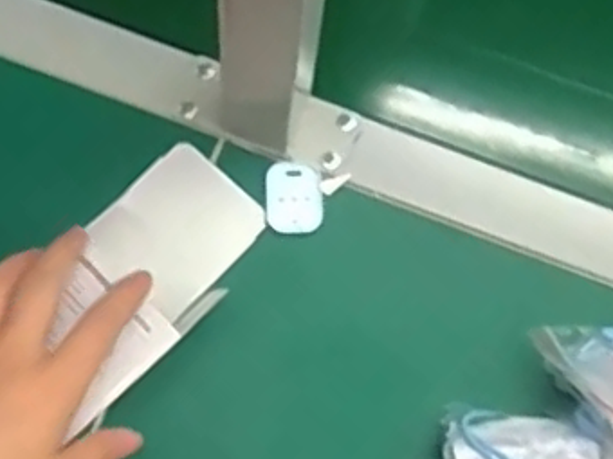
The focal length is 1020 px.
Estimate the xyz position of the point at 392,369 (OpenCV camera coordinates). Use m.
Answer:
(0.045, 0.074, 0.537)

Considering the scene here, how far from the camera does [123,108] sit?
1.889 feet

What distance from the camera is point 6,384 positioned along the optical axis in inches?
15.61

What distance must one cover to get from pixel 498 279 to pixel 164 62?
22.3cm

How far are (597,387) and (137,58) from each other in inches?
12.05

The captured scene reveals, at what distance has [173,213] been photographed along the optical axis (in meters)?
0.554

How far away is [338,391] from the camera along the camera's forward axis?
0.536 metres

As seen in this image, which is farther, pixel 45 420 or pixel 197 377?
pixel 197 377

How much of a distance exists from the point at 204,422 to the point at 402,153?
0.602 feet

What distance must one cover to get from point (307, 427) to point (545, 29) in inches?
25.86

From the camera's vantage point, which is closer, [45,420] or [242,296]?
[45,420]

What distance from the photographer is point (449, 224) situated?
562 mm

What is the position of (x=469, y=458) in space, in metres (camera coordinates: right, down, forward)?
(0.077, 0.109, 0.486)

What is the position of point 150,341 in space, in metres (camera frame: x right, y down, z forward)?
(-0.072, 0.052, 0.468)

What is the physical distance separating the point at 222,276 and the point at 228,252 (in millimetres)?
13

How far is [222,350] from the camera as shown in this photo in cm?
54.2

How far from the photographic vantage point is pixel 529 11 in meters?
1.056

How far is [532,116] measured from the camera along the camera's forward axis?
1092mm

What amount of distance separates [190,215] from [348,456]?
154mm

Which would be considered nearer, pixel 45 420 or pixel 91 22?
pixel 45 420

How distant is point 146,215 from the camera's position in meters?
0.552
